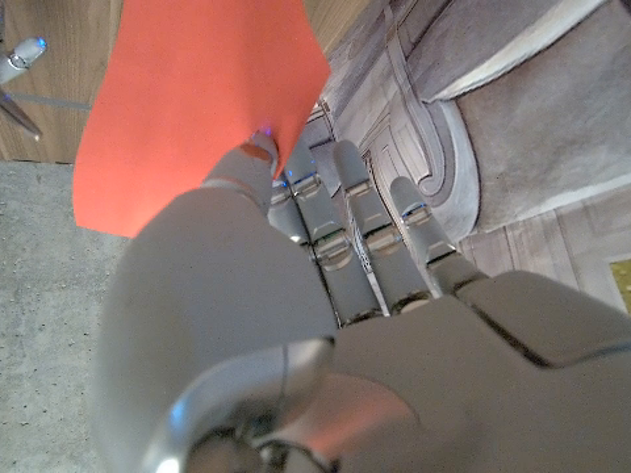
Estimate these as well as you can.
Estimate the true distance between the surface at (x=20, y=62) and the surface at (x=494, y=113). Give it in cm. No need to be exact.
50
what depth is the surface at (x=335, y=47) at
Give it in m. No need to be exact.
0.56
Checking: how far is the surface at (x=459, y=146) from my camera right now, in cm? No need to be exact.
40
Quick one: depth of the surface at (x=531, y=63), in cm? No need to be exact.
32
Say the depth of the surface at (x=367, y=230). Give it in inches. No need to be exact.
5
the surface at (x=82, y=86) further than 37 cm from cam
Yes.
